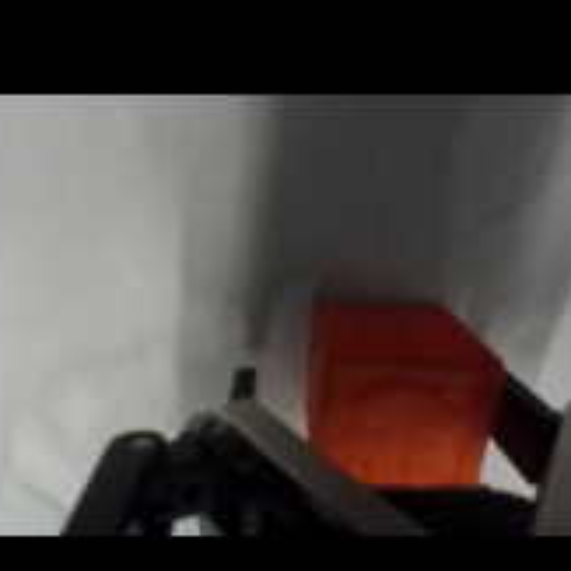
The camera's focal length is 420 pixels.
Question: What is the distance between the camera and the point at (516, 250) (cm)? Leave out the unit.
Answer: 16.4

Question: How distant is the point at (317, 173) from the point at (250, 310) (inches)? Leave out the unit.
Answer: 2.3

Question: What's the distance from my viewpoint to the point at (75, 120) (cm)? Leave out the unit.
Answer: 15.5

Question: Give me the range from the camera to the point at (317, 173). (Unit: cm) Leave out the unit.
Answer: 15.8

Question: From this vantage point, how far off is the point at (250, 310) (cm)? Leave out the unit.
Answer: 17.1

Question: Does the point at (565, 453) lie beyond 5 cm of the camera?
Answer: Yes

